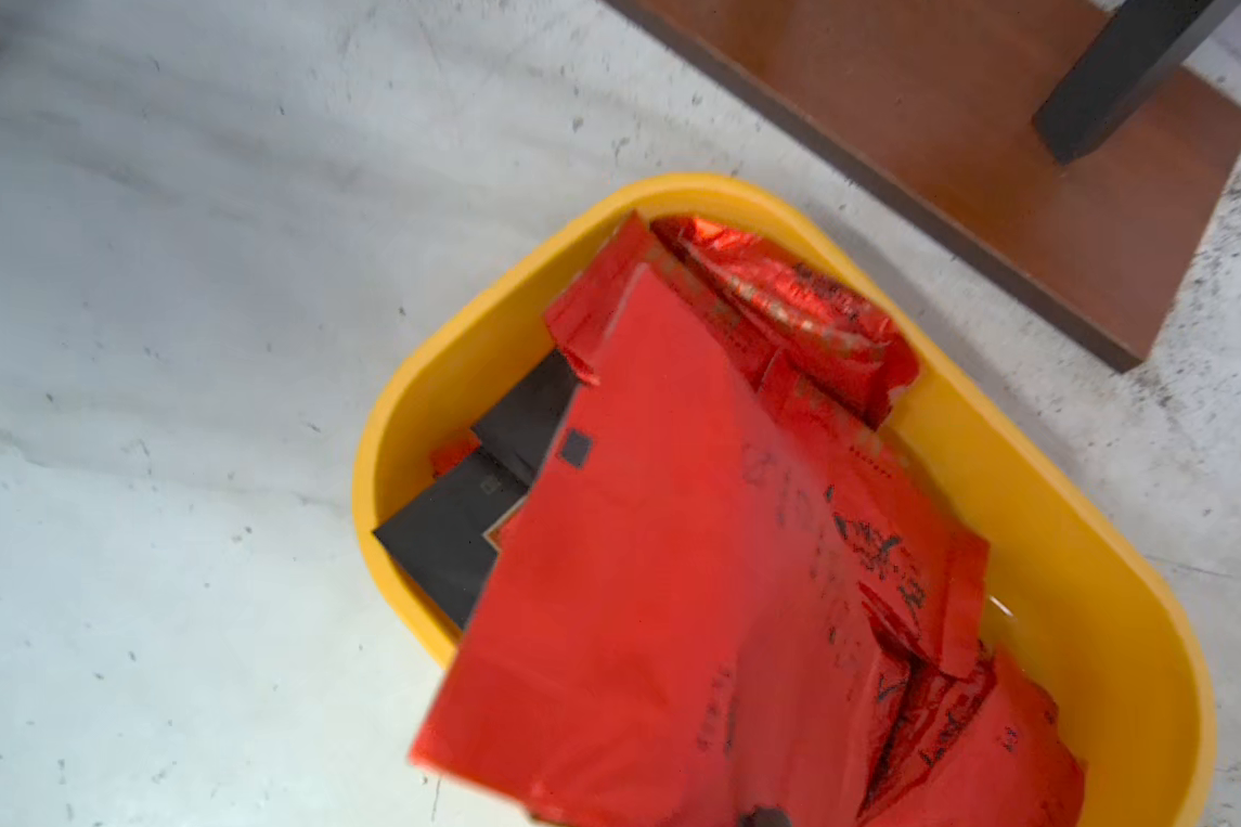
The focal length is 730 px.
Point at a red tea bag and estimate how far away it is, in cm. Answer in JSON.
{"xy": [844, 341], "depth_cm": 22.7}
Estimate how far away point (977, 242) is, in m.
0.309
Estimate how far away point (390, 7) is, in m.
0.309
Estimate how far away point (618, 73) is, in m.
0.319
